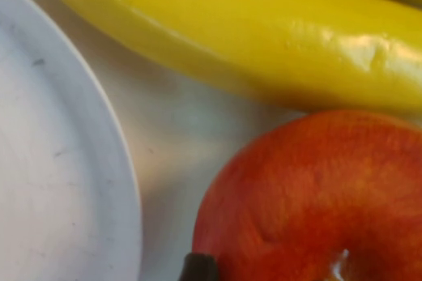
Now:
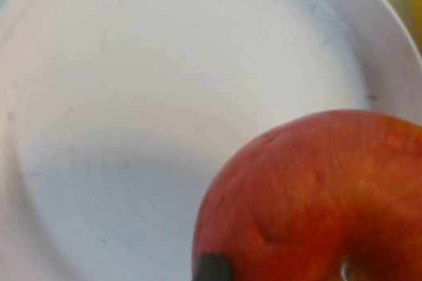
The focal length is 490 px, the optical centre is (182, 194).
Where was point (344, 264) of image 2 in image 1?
moved
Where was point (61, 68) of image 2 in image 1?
out of view
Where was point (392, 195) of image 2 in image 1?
moved
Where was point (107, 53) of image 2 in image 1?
out of view
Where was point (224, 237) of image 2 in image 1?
moved
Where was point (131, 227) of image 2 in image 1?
out of view
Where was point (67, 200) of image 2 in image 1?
out of view
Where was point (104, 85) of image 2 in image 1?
out of view
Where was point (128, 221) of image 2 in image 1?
out of view
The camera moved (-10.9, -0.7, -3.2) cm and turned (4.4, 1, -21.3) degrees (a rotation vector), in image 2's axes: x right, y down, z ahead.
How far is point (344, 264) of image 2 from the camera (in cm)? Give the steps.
Same point in image 1: it moved, so can't triangulate
Estimated depth ≈ 11.3 cm
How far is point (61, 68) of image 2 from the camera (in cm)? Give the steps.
Same point in image 1: out of view, so can't triangulate
Estimated depth ≈ 20.8 cm
